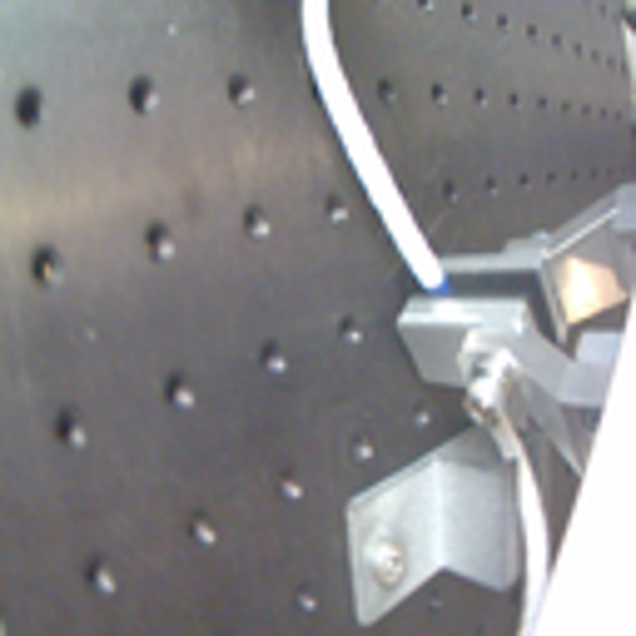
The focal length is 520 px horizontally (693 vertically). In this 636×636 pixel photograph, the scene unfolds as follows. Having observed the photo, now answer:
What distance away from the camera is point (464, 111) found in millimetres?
170

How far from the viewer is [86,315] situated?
0.098 metres

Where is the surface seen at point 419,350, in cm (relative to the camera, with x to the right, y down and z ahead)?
(2.9, 0.7, 14.1)

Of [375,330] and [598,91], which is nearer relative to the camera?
[375,330]

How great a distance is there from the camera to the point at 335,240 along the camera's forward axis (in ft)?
0.444

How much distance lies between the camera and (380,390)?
5.69 inches

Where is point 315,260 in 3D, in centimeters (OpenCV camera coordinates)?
(0.1, -1.1, 13.2)

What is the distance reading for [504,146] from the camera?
0.603 feet

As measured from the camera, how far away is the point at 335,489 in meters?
0.135

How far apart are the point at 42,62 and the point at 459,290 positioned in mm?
113

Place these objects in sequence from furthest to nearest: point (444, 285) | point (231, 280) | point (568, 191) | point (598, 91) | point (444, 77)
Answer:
point (598, 91) > point (568, 191) > point (444, 77) > point (444, 285) > point (231, 280)

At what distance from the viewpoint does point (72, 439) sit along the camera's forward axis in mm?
96

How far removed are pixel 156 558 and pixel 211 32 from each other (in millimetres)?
91

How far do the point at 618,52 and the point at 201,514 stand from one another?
0.303m

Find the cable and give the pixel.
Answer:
[375,151]

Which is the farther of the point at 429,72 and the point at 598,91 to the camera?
the point at 598,91

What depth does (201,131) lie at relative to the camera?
0.113 m
